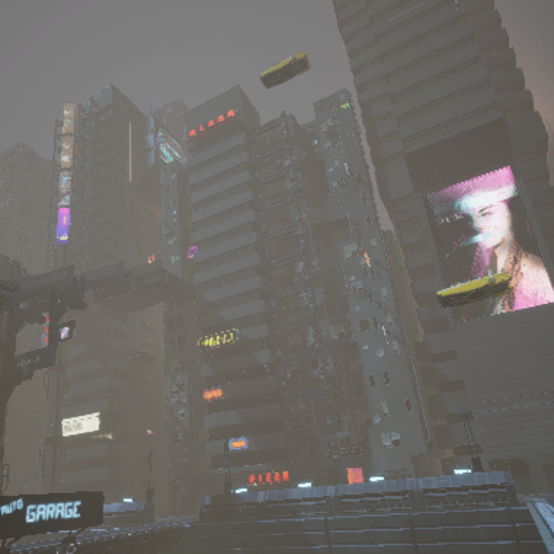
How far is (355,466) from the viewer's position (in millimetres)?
45938

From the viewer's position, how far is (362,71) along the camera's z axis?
65.7 m

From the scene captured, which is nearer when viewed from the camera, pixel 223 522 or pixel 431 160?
pixel 223 522

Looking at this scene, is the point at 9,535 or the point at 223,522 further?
the point at 223,522

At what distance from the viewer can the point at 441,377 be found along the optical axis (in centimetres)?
4727

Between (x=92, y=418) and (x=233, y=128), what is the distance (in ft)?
143

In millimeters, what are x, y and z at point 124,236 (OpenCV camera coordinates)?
(-25247, -6482, 74749)

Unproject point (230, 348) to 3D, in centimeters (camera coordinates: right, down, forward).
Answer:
(-563, 845, 5345)

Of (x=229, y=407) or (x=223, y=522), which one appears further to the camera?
(x=229, y=407)

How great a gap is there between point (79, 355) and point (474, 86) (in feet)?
196

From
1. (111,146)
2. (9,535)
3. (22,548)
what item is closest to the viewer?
(9,535)

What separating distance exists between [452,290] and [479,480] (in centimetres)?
1276

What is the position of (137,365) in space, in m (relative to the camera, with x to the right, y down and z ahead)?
(-21.49, 13.64, 68.24)

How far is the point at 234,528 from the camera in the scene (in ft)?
117

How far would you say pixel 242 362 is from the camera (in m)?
51.7

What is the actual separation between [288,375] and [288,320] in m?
6.50

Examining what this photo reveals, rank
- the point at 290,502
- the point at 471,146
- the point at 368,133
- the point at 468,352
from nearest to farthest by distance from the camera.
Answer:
1. the point at 290,502
2. the point at 468,352
3. the point at 471,146
4. the point at 368,133

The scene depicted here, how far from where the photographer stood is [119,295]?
57.2 meters

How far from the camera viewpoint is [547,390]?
40.8 meters

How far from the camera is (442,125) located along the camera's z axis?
50.4 meters

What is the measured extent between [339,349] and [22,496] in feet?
119

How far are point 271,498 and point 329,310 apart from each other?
2280 centimetres

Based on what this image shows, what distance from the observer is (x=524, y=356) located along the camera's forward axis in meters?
42.4
